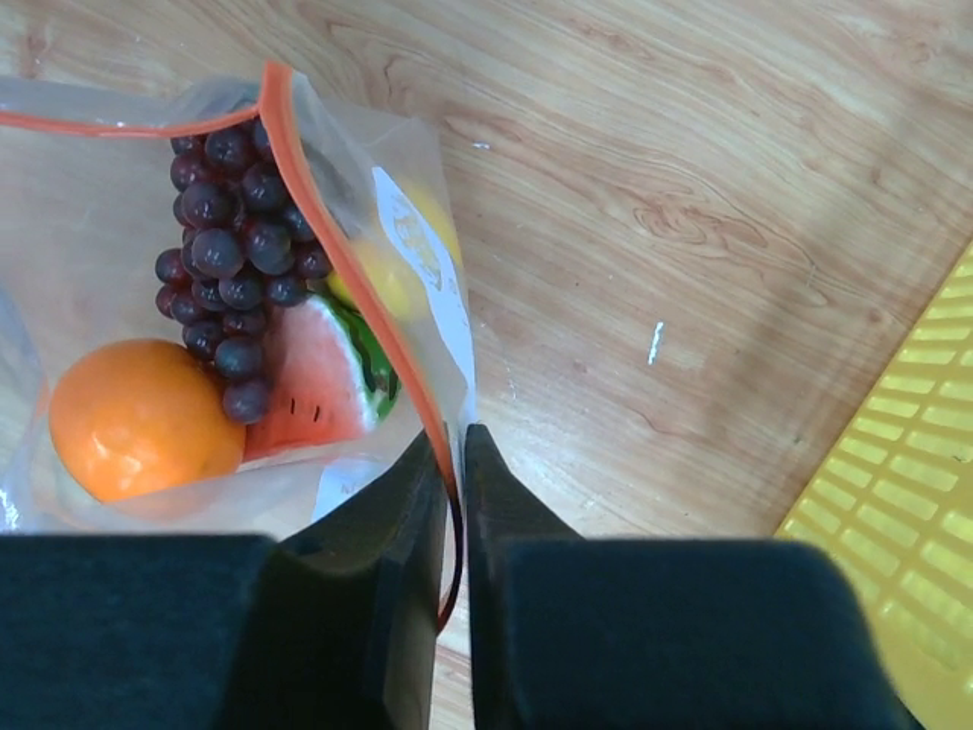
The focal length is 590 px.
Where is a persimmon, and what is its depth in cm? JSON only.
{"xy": [140, 425], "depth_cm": 22.3}
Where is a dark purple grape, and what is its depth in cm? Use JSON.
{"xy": [245, 399], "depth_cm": 24.5}
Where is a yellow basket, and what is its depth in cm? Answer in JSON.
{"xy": [887, 502], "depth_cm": 27.7}
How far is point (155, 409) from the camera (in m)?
0.227
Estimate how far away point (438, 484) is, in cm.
10.2
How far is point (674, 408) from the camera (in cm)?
35.7
